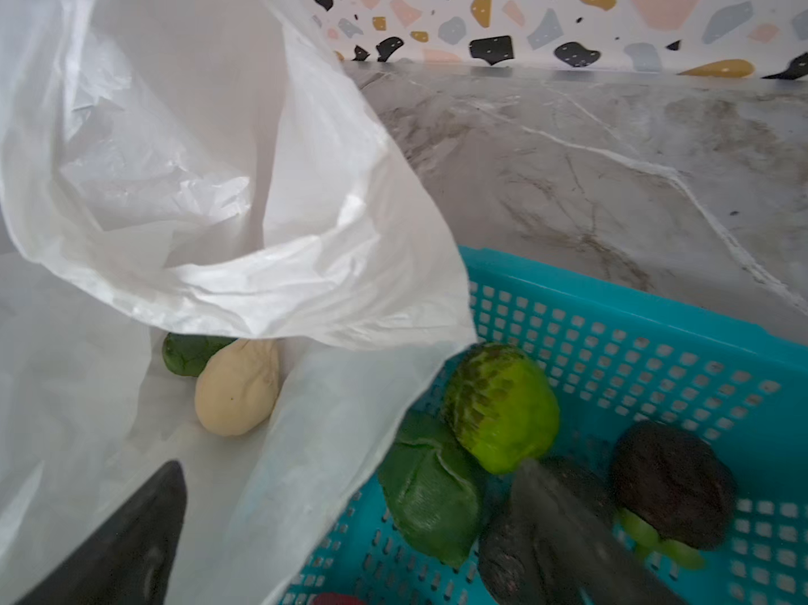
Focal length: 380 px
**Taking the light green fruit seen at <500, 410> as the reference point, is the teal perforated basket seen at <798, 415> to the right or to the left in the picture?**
right

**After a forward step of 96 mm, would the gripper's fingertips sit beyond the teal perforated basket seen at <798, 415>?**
yes

